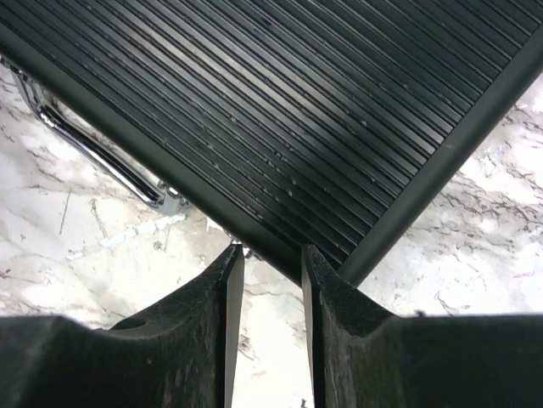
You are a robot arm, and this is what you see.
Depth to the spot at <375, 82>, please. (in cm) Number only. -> 14.8
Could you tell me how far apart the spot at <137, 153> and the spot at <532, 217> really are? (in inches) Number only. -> 8.1
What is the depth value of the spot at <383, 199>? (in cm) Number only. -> 14.9
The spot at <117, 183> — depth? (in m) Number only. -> 0.231
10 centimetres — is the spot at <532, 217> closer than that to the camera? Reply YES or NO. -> NO
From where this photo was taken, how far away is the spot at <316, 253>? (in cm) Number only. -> 13.0
